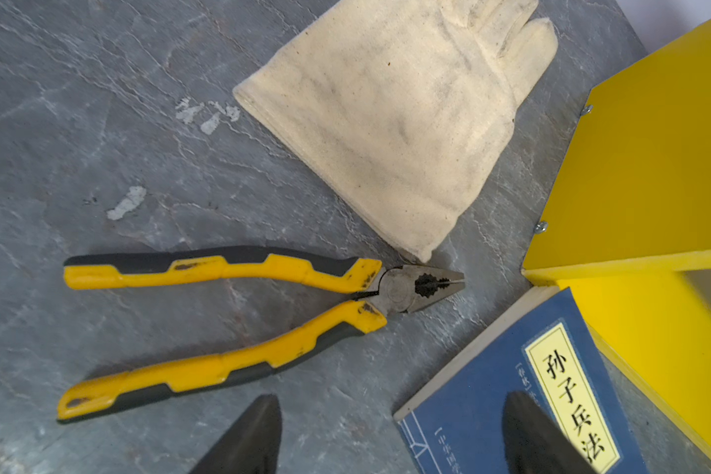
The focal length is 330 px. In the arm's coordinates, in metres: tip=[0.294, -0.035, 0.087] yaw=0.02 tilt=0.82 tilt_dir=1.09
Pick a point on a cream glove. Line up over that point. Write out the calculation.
Cream glove: pixel (391, 92)
Spot straight below the gripper: (309, 373)
Error right in the image ≈ 0.042 m
Error up in the image ≈ 0.148 m
Image right, in the arm's axes = (cos(yaw), sin(yaw)) = (cos(0.02), sin(0.02)) = (1.000, 0.020)
Image up, in the arm's axes = (-sin(yaw), cos(yaw)) = (-0.020, 1.000)
Move = error right × image right + error up × image up = 0.042 × (1.000, 0.020) + 0.148 × (-0.020, 1.000) = (0.039, 0.149) m
New position = tip + move = (0.294, -0.035) + (0.039, 0.149) = (0.333, 0.114) m
Distance to move = √(0.039² + 0.149²) = 0.154 m
Lined up already (within 0.02 m)? 0.154 ≥ 0.02, so no
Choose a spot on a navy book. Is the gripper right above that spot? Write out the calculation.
Navy book: pixel (533, 352)
Spot straight below the gripper: (309, 373)
Error right in the image ≈ 0.131 m
Error up in the image ≈ 0.003 m
Image right, in the arm's axes = (cos(yaw), sin(yaw)) = (cos(0.02), sin(0.02)) = (1.000, 0.020)
Image up, in the arm's axes = (-sin(yaw), cos(yaw)) = (-0.020, 1.000)
Move = error right × image right + error up × image up = 0.131 × (1.000, 0.020) + 0.003 × (-0.020, 1.000) = (0.131, 0.006) m
New position = tip + move = (0.294, -0.035) + (0.131, 0.006) = (0.425, -0.029) m
Distance to move = √(0.131² + 0.006²) = 0.131 m
Lined up (within 0.02 m)? 0.131 ≥ 0.02, so no
